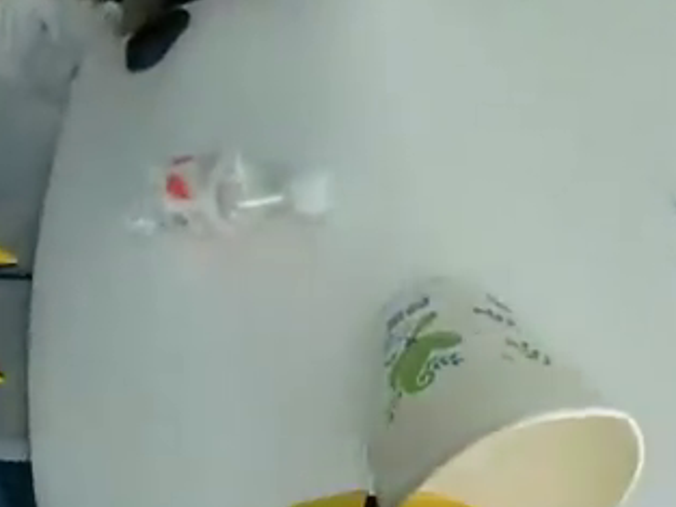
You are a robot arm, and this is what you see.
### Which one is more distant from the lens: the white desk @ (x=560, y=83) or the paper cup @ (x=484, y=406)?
The white desk sits farther back.

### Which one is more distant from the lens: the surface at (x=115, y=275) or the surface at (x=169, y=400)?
The surface at (x=115, y=275) sits farther back.

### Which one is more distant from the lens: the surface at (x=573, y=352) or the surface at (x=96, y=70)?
The surface at (x=96, y=70) sits farther back.

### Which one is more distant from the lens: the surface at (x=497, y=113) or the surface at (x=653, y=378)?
The surface at (x=497, y=113) sits farther back.

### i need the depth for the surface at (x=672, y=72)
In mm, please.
The camera is 307 mm from the surface at (x=672, y=72).

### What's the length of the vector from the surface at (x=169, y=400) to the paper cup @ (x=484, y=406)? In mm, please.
Estimated: 272 mm.

